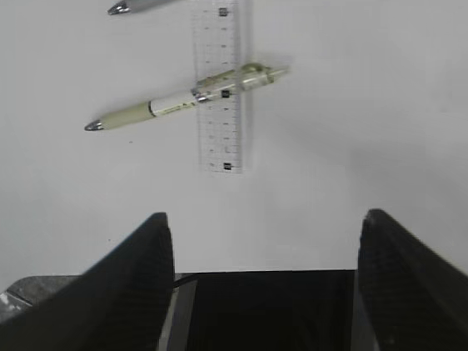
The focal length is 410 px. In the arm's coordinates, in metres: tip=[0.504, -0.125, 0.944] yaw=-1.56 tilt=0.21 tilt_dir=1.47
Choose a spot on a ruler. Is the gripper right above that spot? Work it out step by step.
Ruler: at (219, 77)
Where the gripper would land: (309, 83)
Gap right in the picture ≈ -0.057 m
Gap up in the picture ≈ 0.003 m
Picture right, in the arm's axes = (cos(yaw), sin(yaw)) = (cos(-1.56), sin(-1.56)) = (0.011, -1.000)
Picture up, in the arm's axes = (-sin(yaw), cos(yaw)) = (1.000, 0.011)
Move = gap right * picture right + gap up * picture up = -0.057 * (0.011, -1.000) + 0.003 * (1.000, 0.011) = (0.002, 0.057) m
Target = tip + move = (0.504, -0.125) + (0.002, 0.057) = (0.506, -0.068) m
Distance to move = sqrt(0.002^2 + 0.057^2) = 0.057 m
Lined up (within 0.02 m)? 0.057 >= 0.02, so no
